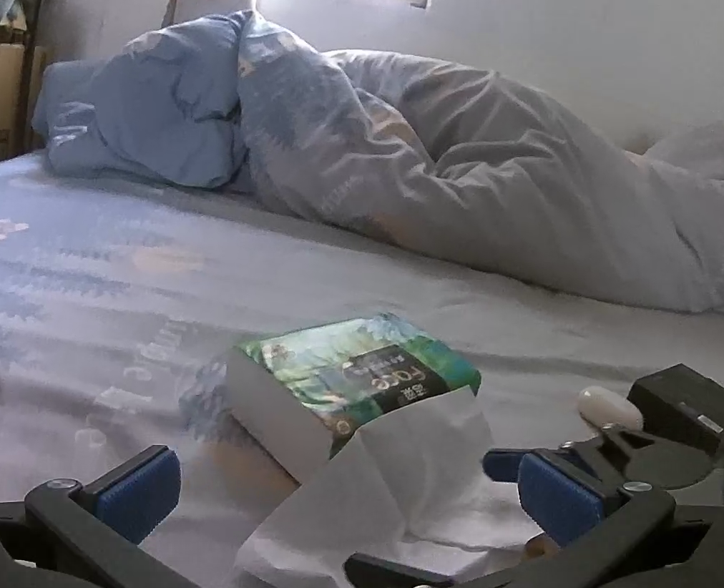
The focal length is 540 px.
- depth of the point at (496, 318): 21.8 inches
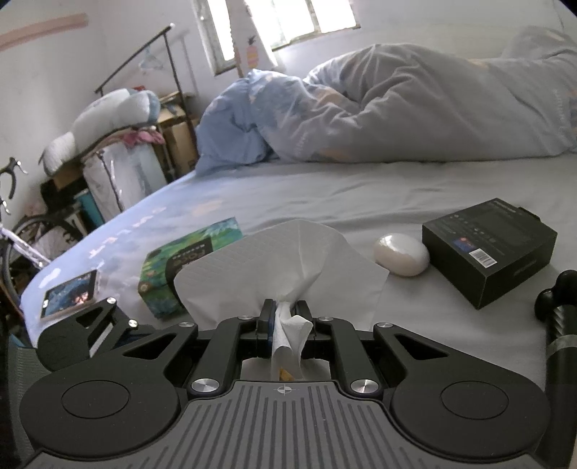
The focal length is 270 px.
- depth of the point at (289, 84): 26.5 inches
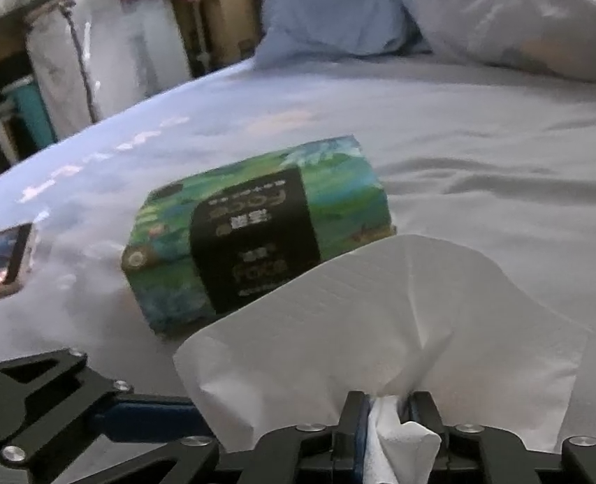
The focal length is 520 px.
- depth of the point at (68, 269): 14.2 inches
